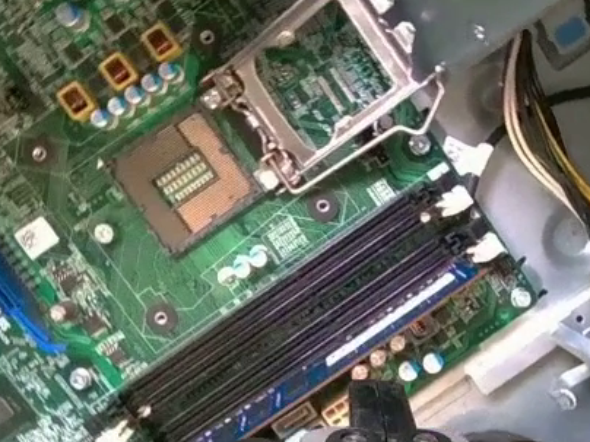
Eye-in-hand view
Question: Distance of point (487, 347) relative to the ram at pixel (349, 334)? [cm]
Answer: 6.3

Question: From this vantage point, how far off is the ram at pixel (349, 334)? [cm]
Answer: 21.4

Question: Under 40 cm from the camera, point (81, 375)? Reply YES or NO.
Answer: YES

